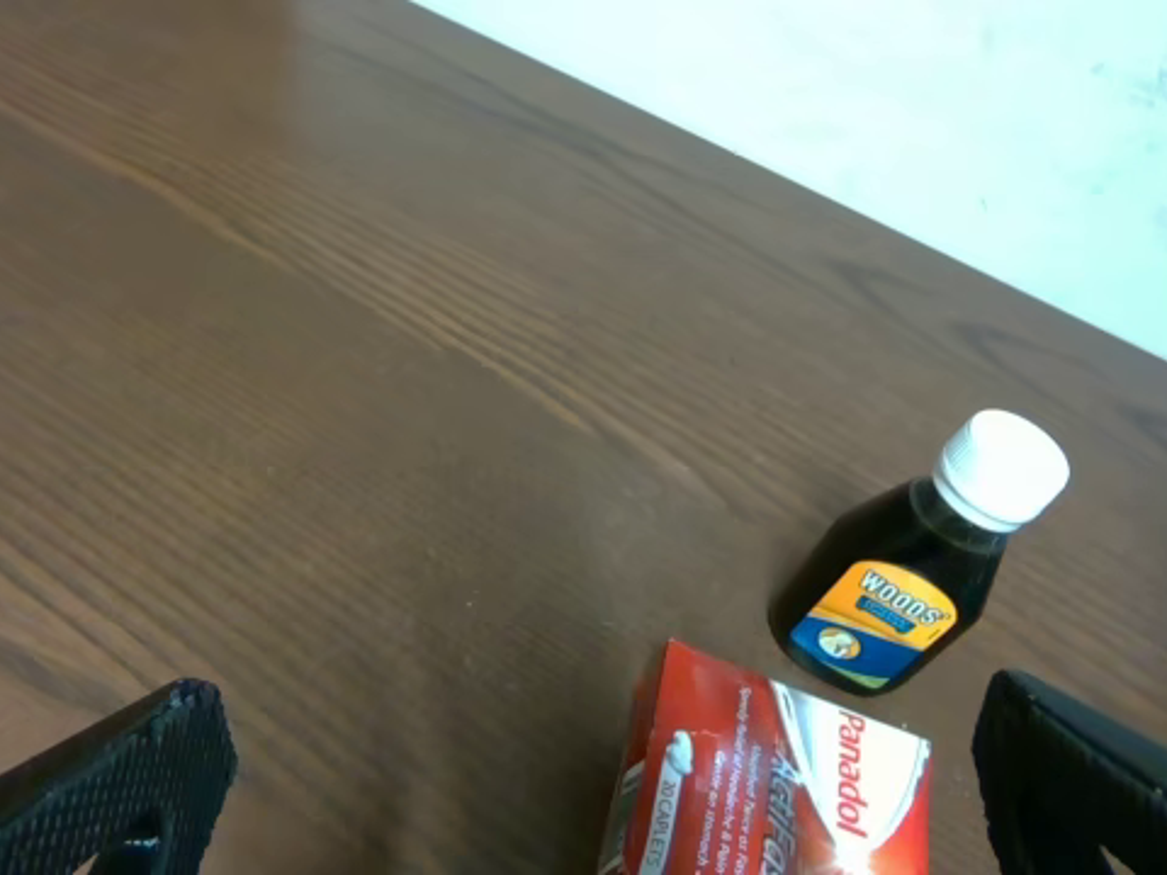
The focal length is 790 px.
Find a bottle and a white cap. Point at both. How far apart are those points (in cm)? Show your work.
Bottle: at (878, 603), depth ≈ 25.0 cm
White cap: at (1002, 470), depth ≈ 21.3 cm
Difference in the image plane ≈ 4.8 cm
Depth difference = 25.0 - 21.3 = 3.7 cm
Distance = √(difference in the image plane² + depth difference²) = √(4.8² + 3.7²) = 6.1 cm
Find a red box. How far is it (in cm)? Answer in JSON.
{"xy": [769, 786], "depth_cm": 21.3}
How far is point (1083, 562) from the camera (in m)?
0.37
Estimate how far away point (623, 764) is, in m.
0.23
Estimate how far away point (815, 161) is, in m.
0.58
